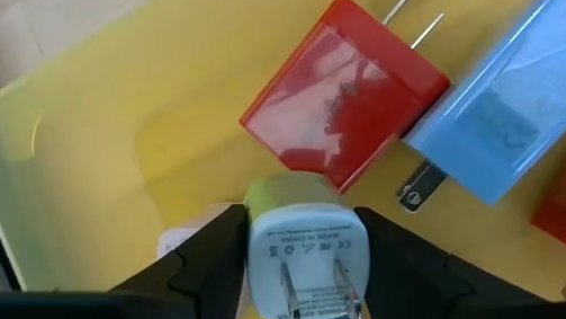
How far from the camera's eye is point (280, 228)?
0.085m

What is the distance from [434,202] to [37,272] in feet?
0.656

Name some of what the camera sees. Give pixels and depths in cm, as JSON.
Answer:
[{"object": "pale grey-blue plug", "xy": [303, 256], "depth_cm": 8.7}, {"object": "light blue plug", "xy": [514, 94], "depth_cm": 9.4}, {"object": "glossy red plug", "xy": [344, 89], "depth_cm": 11.9}]

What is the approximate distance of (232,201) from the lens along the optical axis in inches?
6.38

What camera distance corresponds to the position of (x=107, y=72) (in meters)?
0.168

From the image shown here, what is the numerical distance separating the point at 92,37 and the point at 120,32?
1.6cm

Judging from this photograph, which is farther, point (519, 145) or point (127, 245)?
point (127, 245)

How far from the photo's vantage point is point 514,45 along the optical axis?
93mm

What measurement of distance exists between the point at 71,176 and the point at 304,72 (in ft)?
0.434

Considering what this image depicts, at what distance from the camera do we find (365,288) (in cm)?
9.2

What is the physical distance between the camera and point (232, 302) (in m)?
0.084

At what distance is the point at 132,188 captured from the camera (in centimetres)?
17.2

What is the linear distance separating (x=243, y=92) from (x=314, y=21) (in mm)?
41

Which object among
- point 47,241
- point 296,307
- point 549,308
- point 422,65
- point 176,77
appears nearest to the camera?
point 549,308

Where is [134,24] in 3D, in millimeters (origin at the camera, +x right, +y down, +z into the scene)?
(-68, -62, 163)

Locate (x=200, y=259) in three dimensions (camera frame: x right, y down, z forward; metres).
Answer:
(-0.016, 0.019, 0.070)

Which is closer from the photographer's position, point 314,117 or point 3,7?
point 314,117

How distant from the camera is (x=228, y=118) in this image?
0.158 m
